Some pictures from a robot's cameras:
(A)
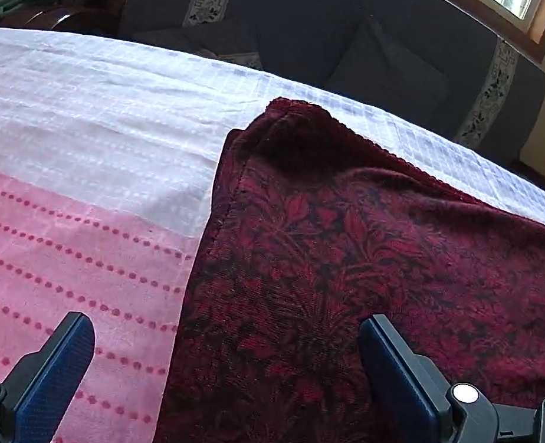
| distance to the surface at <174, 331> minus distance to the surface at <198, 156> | -9.2 centimeters |
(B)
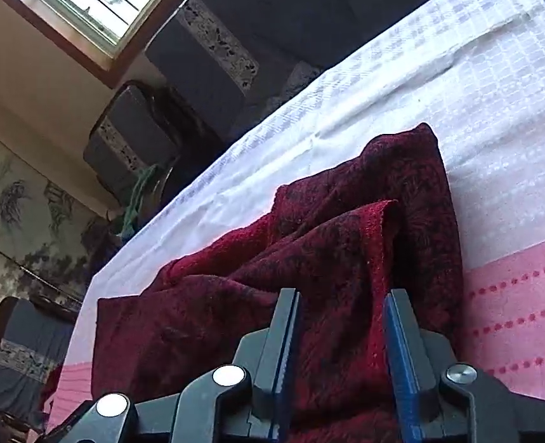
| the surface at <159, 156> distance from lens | 159.0 centimeters |
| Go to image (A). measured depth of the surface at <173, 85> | 30.6 centimeters |
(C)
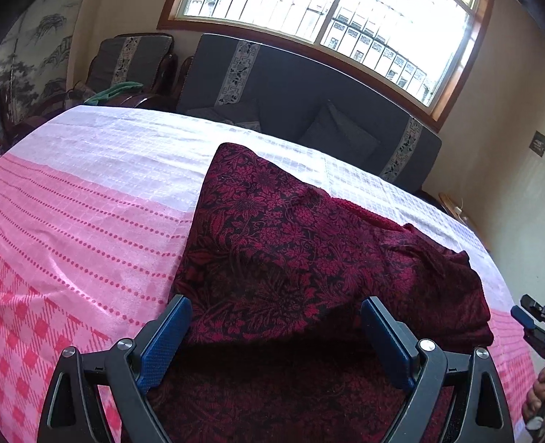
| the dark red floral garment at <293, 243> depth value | 14.6 centimeters |
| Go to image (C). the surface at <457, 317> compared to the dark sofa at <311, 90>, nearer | the surface at <457, 317> |
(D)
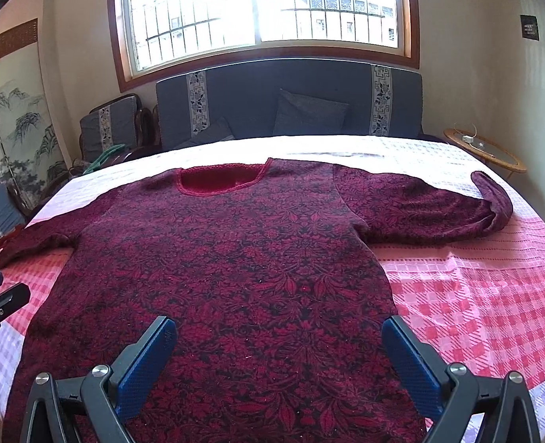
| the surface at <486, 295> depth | 18.7 centimeters |
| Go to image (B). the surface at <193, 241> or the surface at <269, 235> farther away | the surface at <193, 241> |
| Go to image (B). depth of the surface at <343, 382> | 15.5 centimeters |
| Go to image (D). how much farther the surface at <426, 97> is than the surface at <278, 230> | 86.7 centimeters |
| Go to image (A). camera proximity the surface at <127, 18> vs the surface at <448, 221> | the surface at <448, 221> |
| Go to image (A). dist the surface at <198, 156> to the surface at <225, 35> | 94.1 centimeters |
